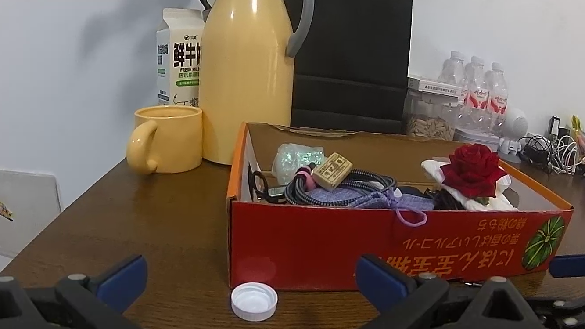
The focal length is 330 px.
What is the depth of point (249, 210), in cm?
19.5
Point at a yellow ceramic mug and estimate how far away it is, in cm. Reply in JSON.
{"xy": [165, 143], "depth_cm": 41.3}
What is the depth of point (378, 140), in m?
0.41
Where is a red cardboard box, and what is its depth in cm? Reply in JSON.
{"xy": [287, 246], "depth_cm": 20.5}
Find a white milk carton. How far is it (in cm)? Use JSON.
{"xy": [180, 30], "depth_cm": 48.1}
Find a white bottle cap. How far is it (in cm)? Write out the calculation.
Pixel: (253, 301)
Edges: (231, 302), (277, 302)
Size in the image = 277 - 231 = 46 px
Actual size ~ 3.0 cm
Distance from the camera = focal length * actual size / size in the image = 330 * 3.0 / 46 = 21.5 cm
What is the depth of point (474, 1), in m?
0.56
